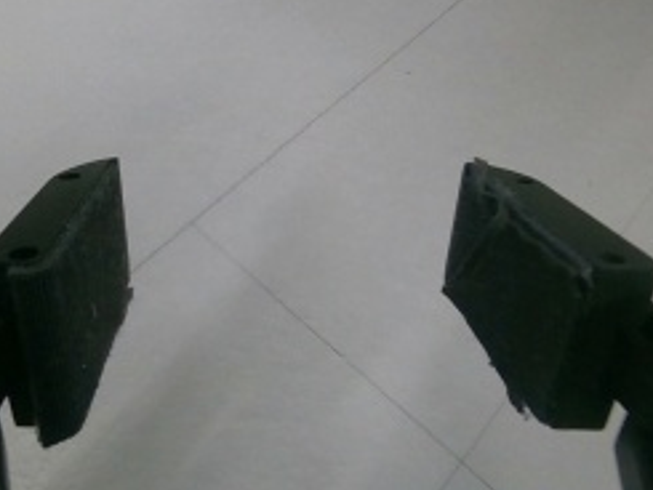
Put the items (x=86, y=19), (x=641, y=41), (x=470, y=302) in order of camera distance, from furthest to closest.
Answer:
(x=641, y=41)
(x=86, y=19)
(x=470, y=302)

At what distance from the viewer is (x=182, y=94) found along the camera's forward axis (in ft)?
0.595

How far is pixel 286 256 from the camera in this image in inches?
6.29

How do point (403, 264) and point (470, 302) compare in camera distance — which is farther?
point (403, 264)

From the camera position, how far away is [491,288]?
102mm

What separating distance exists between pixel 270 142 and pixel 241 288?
0.051m

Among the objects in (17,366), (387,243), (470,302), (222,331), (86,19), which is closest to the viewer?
(17,366)

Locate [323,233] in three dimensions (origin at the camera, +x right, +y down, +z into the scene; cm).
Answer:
(-0.1, -0.3, 16.6)

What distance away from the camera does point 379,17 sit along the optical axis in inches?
8.44

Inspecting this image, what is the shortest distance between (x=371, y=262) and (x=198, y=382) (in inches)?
2.29

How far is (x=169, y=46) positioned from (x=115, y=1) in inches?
1.14

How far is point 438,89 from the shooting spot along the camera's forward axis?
202mm

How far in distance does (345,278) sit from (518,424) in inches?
2.22

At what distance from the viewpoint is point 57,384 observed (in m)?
0.080

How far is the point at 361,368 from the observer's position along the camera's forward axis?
0.487ft

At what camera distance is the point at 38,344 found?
0.250 feet

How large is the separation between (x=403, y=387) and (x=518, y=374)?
5.6 centimetres

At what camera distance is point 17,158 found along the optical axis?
0.520 ft

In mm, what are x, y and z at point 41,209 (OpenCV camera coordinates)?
(-45, -6, 87)

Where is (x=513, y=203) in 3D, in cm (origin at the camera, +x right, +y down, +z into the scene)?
(2.9, -0.7, 9.7)

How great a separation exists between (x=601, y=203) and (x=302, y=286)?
0.099 m

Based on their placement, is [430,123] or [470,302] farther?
[430,123]

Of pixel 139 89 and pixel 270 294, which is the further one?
pixel 139 89
